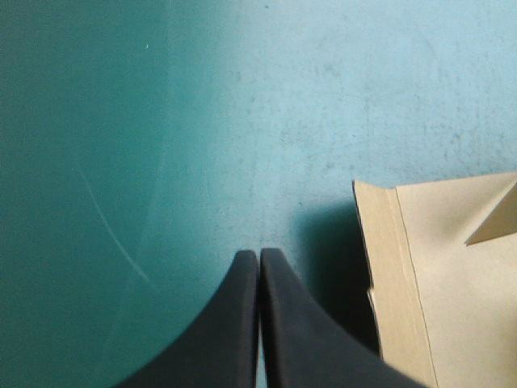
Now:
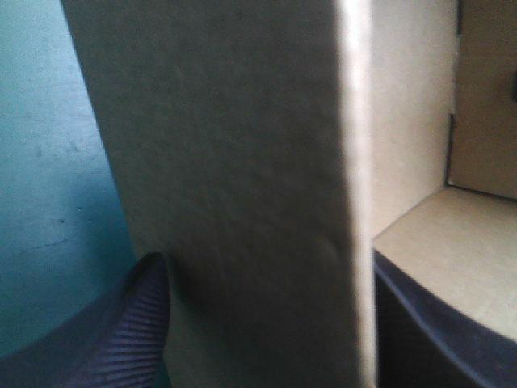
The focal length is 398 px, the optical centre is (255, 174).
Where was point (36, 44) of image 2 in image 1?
[363, 113]
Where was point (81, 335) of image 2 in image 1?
on the gripper
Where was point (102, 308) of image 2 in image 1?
on the gripper
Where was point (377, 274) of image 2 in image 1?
on the gripper
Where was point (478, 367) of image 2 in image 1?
on the gripper
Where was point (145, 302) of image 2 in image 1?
on the gripper
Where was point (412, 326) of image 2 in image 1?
on the gripper
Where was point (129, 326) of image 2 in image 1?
on the gripper
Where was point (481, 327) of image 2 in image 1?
on the gripper
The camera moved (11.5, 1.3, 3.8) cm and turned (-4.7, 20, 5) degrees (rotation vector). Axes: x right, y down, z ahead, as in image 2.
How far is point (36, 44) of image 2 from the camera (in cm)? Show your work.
In image 1: (363, 113)
Lens distortion: small
With the camera's turn undone = (363, 113) rotated by (4.7, -20, -5) degrees = (215, 78)
Shift in x = 215 - 36 = 179 px
Pixels from centre = 215 - 255 = -40 px
Depth = (focal length * move right - pixels from centre * move ahead) / shift = (398 * 11.5 - (-40) * 3.8) / 179 = (4577 - (-152)) / 179 = 4729 / 179 = 26.4 cm
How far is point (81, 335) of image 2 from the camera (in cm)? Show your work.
In image 1: it moves with the camera, so can't triangulate
Depth ~ 7.5 cm
